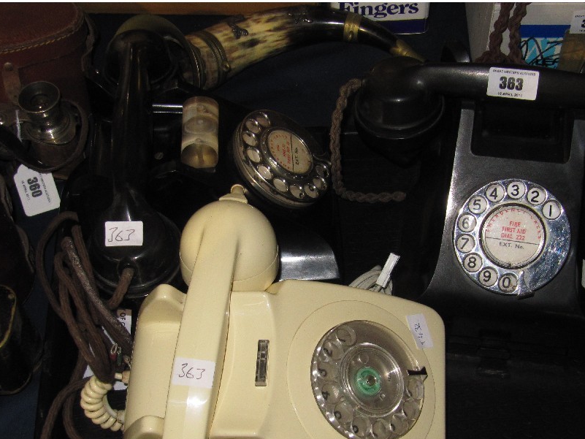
### Between the price tag at pixel 36,191 and pixel 90,251, how far is it?
[a] 268 mm
[b] 174 mm
b

### How far from the camera would you say the white coiled cord at pixel 101,405 is?
[a] 2572 mm
[b] 1295 mm
[c] 652 mm
[d] 329 mm
c

### What's the z-distance of the price tag at pixel 36,191 from the camera?
[a] 1383 mm
[b] 773 mm
b

